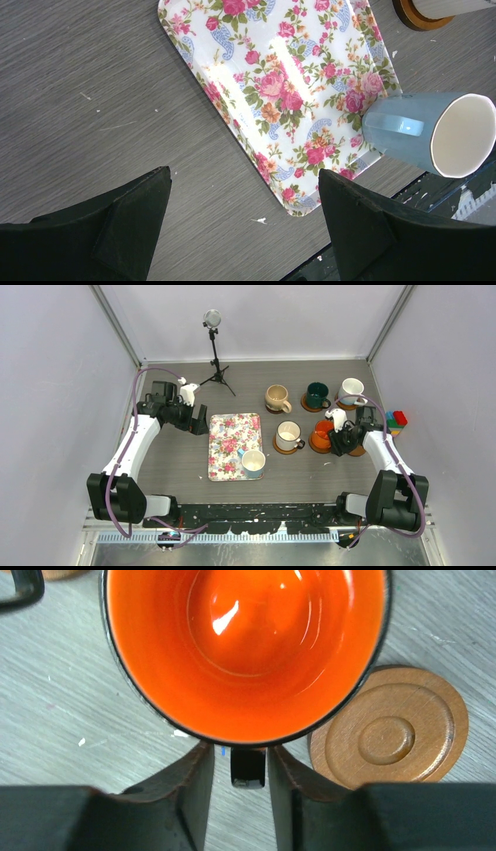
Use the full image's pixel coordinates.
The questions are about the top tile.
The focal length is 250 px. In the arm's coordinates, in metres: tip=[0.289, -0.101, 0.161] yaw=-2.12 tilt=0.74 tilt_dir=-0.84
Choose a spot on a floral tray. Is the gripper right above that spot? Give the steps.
Floral tray: pixel (281, 70)
Going straight down, the gripper lands at: (212, 136)
Gap right in the picture ≈ 0.080 m
Gap up in the picture ≈ 0.075 m
Picture right, in the arm's axes = (cos(yaw), sin(yaw)) = (cos(-2.12), sin(-2.12)) = (-0.522, -0.853)
Picture up, in the arm's axes = (-sin(yaw), cos(yaw)) = (0.853, -0.522)
Move = gap right * picture right + gap up * picture up = 0.080 * (-0.522, -0.853) + 0.075 * (0.853, -0.522) = (0.022, -0.107) m
Target = tip + move = (0.289, -0.101) + (0.022, -0.107) = (0.311, -0.208) m
Length of the move = sqrt(0.022^2 + (-0.107)^2) = 0.109 m
Lined up (within 0.02 m)? 0.109 >= 0.02, so no
